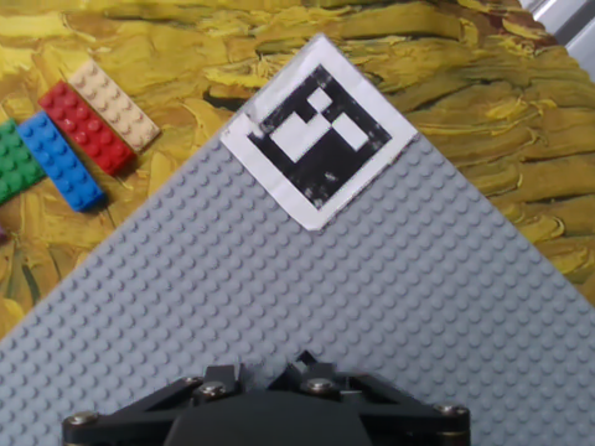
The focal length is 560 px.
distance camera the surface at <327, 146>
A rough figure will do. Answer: 27 cm.
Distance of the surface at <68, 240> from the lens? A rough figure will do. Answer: 27 cm.
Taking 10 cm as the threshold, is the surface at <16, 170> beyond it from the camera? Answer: Yes.
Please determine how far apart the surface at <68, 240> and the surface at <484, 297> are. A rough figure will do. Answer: 20 cm.
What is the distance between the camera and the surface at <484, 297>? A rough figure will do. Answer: 27 cm.
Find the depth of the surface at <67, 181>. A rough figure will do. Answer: 26 cm.
